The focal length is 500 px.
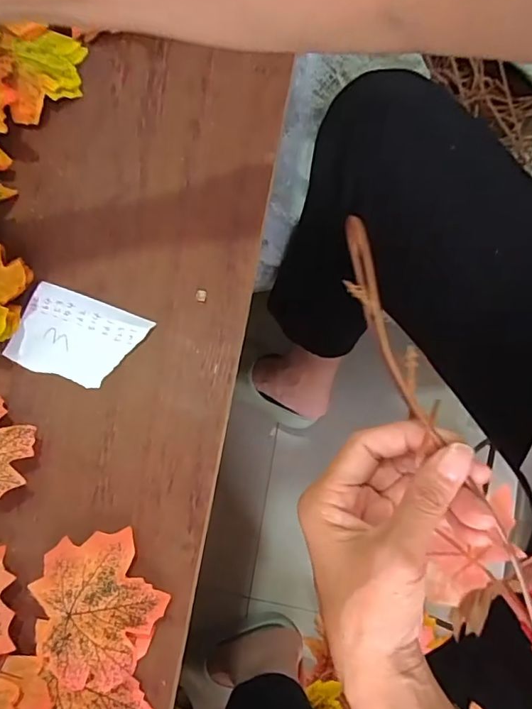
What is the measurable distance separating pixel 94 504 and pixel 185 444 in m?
0.074

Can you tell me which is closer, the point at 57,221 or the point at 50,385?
the point at 50,385

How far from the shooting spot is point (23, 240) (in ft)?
1.329

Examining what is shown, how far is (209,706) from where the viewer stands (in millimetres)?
613

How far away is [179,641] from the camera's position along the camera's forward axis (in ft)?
0.941

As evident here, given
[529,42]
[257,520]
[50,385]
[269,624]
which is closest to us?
[529,42]

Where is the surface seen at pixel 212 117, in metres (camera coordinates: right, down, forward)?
(-0.047, -0.188, 0.449)

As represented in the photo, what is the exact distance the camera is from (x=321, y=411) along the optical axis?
751 millimetres

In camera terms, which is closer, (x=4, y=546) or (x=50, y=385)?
(x=4, y=546)

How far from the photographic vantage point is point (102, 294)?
0.388 m

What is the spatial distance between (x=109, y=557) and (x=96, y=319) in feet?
0.572

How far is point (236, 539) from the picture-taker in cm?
75.3

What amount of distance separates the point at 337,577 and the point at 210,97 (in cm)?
39.6

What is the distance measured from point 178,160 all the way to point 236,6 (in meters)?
0.153

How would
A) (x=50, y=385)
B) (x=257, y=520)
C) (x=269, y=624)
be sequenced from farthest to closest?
(x=257, y=520), (x=269, y=624), (x=50, y=385)

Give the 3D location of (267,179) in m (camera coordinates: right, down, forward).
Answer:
(-0.002, -0.131, 0.425)

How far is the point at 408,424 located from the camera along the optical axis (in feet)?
0.811

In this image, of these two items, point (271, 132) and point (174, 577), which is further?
point (271, 132)

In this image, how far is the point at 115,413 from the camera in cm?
34.9

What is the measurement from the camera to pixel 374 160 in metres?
0.416

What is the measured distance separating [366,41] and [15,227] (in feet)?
0.917

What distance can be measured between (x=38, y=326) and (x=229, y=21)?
22.6cm

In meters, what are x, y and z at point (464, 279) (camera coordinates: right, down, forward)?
(0.164, -0.058, 0.465)
